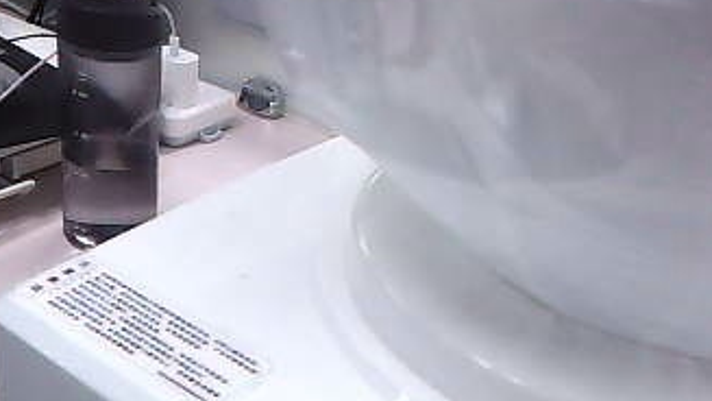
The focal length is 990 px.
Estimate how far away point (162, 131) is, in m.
0.866
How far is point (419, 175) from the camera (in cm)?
23.7
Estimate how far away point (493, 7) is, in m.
0.186
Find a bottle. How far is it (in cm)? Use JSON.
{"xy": [114, 29], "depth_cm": 63.4}
